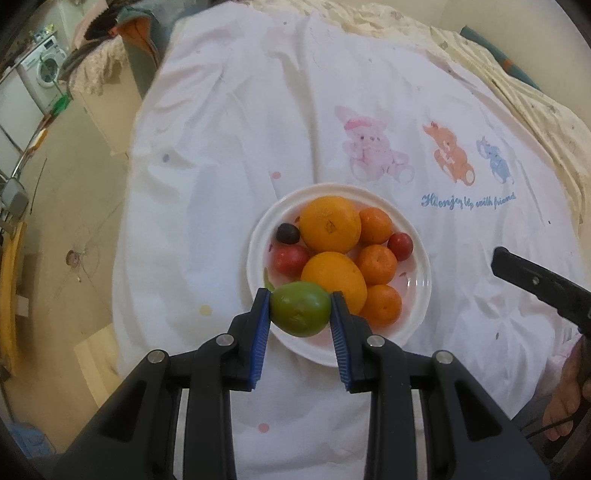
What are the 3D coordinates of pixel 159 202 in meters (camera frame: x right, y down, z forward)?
(-0.147, -0.040, 0.218)

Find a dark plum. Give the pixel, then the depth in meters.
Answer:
(288, 233), 0.228 meters

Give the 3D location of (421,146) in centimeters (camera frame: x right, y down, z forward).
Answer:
(20.9, -15.5, 32.3)

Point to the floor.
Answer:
(60,192)

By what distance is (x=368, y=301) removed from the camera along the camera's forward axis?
8.10 inches

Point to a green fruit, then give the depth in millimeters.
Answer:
(299, 313), 106 millimeters

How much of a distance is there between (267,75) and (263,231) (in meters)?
0.306

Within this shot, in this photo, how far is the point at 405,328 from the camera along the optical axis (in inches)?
8.11

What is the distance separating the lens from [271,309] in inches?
4.38

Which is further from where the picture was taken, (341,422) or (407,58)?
(407,58)

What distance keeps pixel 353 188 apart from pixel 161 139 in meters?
0.252

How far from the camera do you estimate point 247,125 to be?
28.4cm

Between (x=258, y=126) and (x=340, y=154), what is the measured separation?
0.119 metres

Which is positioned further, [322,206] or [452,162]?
[452,162]

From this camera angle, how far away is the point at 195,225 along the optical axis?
21.3 cm

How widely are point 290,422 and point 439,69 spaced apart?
36.17 inches

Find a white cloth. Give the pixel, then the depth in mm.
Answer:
(230, 154), 259 mm

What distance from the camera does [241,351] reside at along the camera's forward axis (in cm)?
7.5

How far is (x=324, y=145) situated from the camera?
294mm

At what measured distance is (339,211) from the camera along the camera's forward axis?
0.216 m

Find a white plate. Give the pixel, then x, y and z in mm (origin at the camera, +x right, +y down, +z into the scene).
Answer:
(420, 267), at (143, 32, 238)

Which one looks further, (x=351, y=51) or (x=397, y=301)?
(x=351, y=51)
